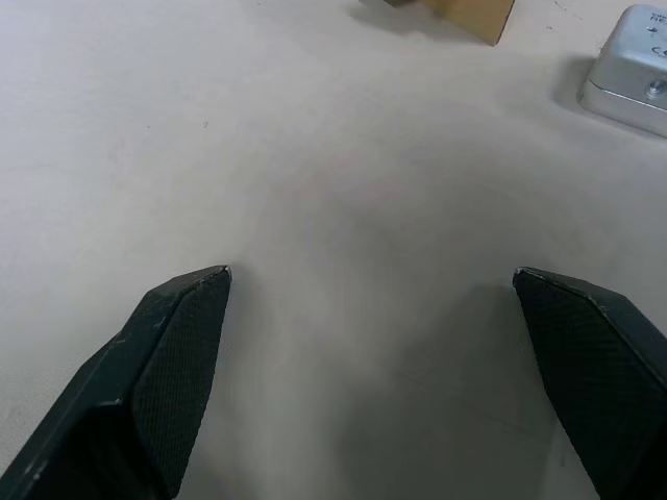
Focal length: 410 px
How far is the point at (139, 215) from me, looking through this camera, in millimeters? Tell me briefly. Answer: The distance from the camera to the point at (139, 215) is 115 millimeters.
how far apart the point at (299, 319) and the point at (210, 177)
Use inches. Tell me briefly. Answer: Measured in 3D, the distance from the point at (299, 319) to the point at (210, 177) is 2.1 inches.
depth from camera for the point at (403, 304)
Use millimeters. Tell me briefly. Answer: From the lens, the point at (403, 304) is about 99 millimeters away.
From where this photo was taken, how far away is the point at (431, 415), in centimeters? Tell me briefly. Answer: The depth of the point at (431, 415) is 8.6 centimeters.
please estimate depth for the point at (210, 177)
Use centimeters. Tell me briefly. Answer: The point at (210, 177) has a depth from the camera of 12.2 centimeters.
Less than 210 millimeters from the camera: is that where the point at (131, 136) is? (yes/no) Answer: Yes.
